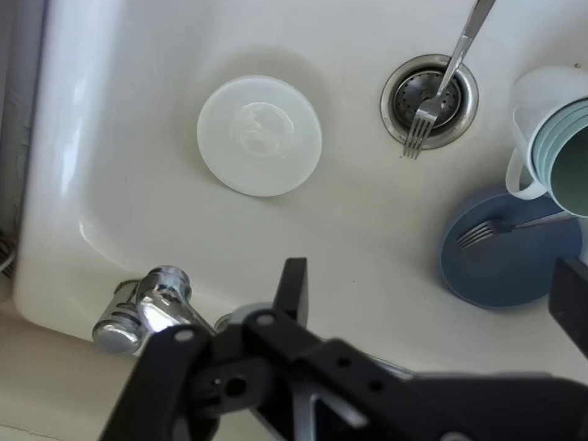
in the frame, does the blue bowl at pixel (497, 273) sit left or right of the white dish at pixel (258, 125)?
Right.
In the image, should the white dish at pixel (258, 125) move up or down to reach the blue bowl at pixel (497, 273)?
Down.
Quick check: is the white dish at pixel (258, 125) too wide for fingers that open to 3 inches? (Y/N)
Y.
